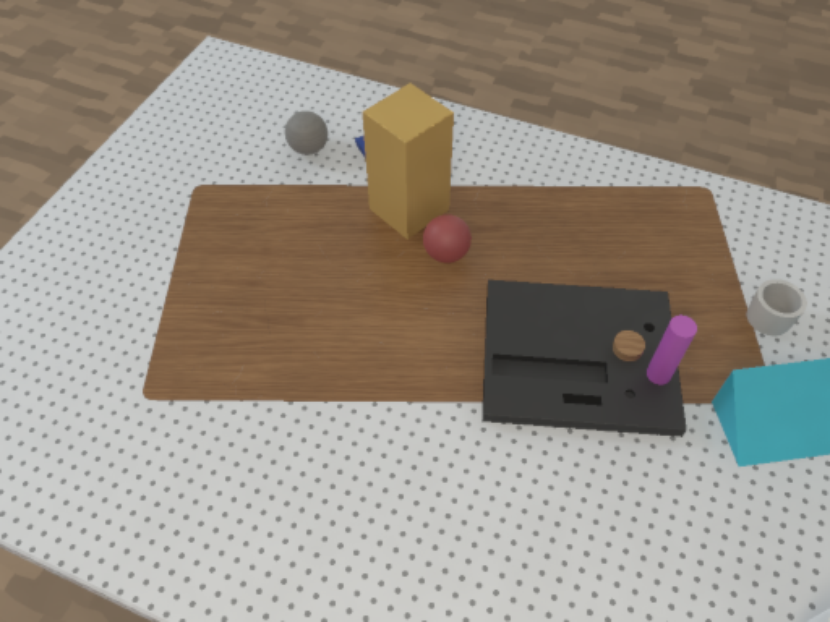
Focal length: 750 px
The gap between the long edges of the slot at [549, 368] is 18 millimetres.
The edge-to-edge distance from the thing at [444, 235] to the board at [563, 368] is 29 millimetres.
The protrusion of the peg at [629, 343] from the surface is 8 millimetres.
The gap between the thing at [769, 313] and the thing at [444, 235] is 224 millimetres.
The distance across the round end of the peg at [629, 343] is 23 millimetres.
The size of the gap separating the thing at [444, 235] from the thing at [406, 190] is 15 millimetres.
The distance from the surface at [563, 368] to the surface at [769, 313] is 161 millimetres.
